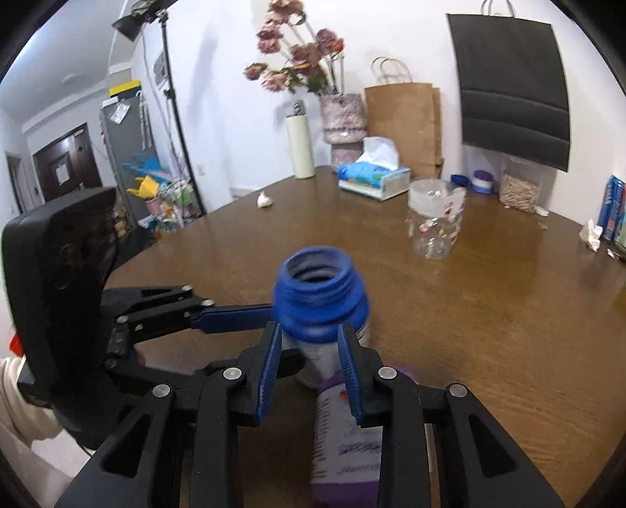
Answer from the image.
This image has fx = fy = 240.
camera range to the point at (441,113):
0.449 m
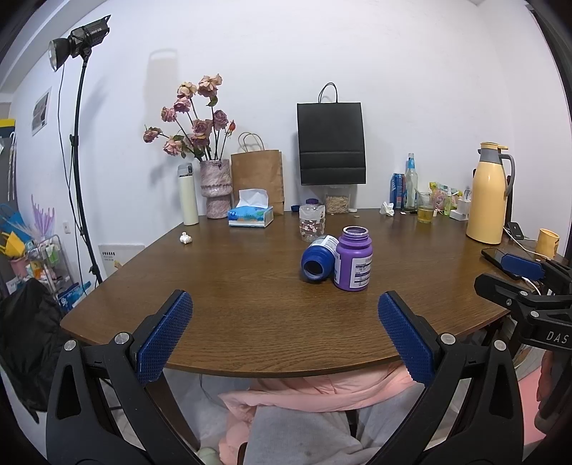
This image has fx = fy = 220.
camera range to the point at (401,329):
0.079 m
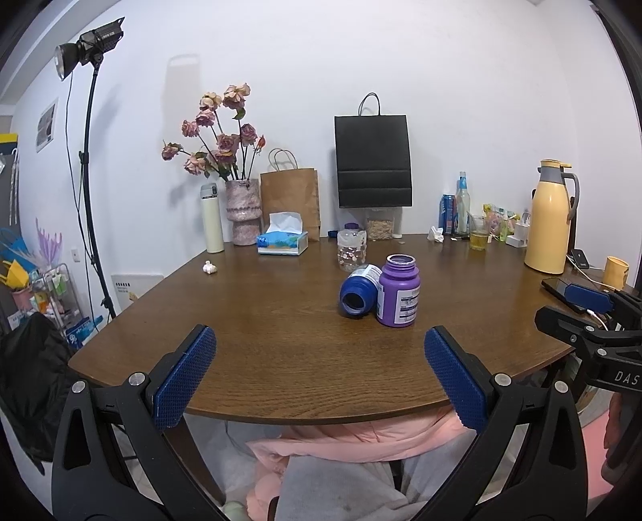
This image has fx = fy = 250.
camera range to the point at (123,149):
0.817 m
